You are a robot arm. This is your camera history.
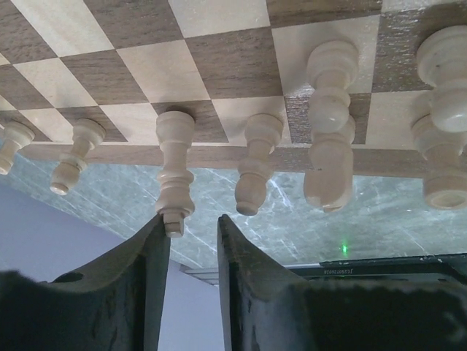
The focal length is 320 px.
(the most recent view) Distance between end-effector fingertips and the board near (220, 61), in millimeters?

70 mm.

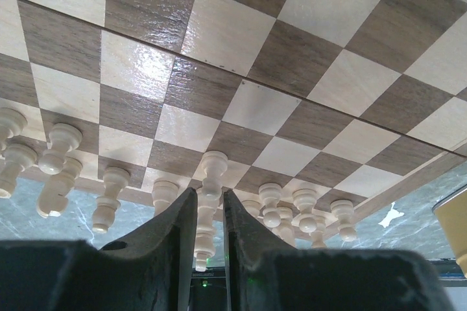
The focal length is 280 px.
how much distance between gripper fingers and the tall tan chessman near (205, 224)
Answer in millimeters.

43 mm.

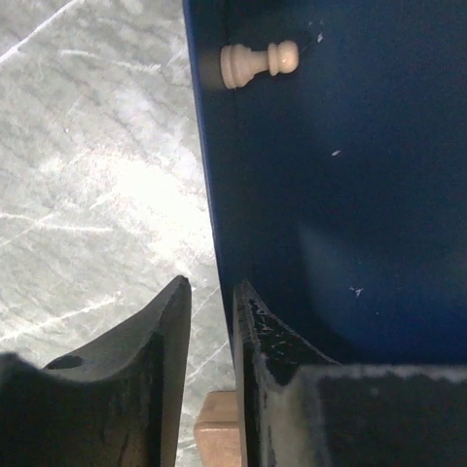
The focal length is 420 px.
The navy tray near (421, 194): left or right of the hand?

Right.

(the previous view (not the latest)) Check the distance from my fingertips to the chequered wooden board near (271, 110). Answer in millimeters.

52 mm.

